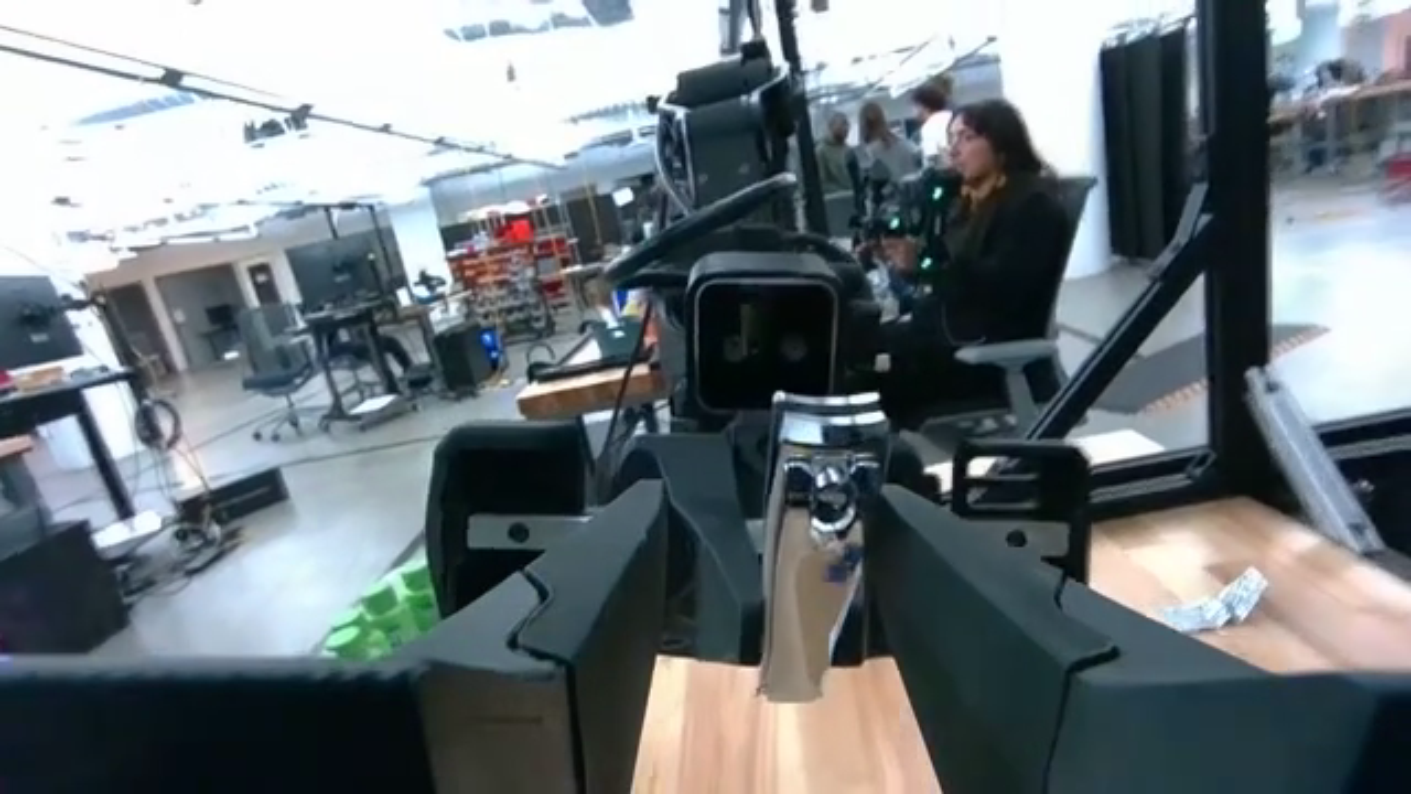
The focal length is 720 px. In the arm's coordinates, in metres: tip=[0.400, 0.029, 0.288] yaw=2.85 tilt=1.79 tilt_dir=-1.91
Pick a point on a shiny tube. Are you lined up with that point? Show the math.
Shiny tube: at (810, 561)
Where the gripper would land if lowered vertically: (775, 527)
Gap right in the picture ≈ 0.005 m
Gap up in the picture ≈ 0.004 m
Picture right, in the arm's axes = (cos(yaw), sin(yaw)) = (cos(2.85), sin(2.85)) = (-0.958, 0.287)
Picture up, in the arm's axes = (-sin(yaw), cos(yaw)) = (-0.287, -0.958)
Move = gap right × picture right + gap up × picture up = 0.005 × (-0.958, 0.287) + 0.004 × (-0.287, -0.958) = (-0.006, -0.002) m
New position = tip + move = (0.400, 0.029) + (-0.006, -0.002) = (0.394, 0.027) m
Distance to move = √((-0.006)² + (-0.002)²) = 0.006 m
Lined up (within 0.02 m)? 0.006 < 0.02, so yes
